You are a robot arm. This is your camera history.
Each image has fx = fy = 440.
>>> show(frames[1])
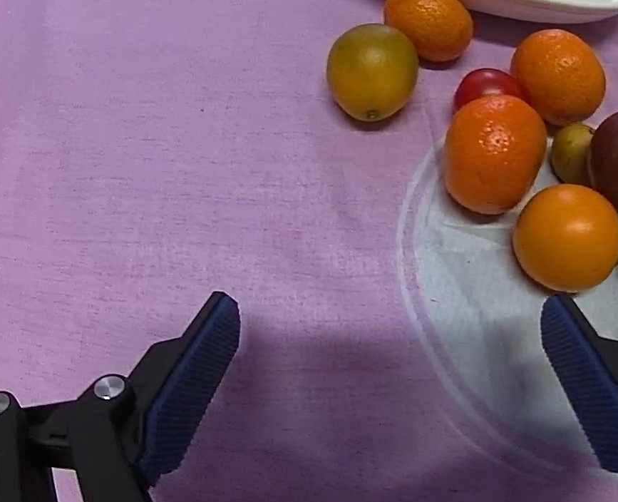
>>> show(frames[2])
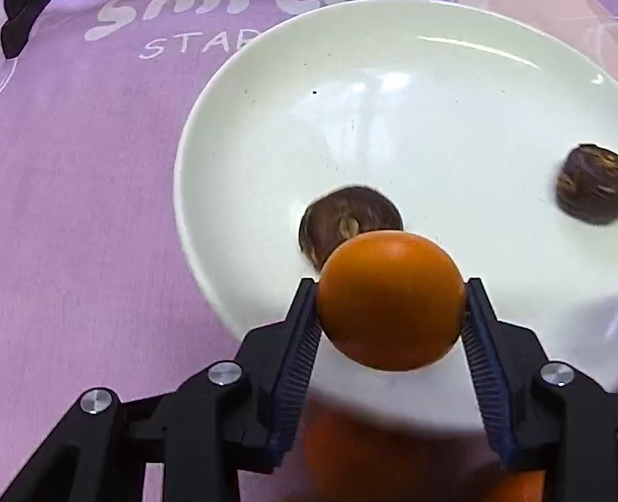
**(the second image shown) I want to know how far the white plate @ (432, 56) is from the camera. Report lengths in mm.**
243

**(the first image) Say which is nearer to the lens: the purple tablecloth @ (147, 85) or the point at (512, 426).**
point at (512, 426)

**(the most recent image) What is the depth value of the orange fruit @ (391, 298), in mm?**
100

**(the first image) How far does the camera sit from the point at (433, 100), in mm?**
179

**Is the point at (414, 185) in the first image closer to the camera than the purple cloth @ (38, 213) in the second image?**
Yes

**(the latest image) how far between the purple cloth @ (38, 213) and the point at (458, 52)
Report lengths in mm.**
271

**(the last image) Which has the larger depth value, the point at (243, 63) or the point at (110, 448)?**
point at (243, 63)

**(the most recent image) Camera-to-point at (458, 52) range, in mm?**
242

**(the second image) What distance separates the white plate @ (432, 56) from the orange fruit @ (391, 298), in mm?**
202

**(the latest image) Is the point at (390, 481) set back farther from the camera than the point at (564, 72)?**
No

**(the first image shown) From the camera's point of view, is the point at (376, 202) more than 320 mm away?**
No

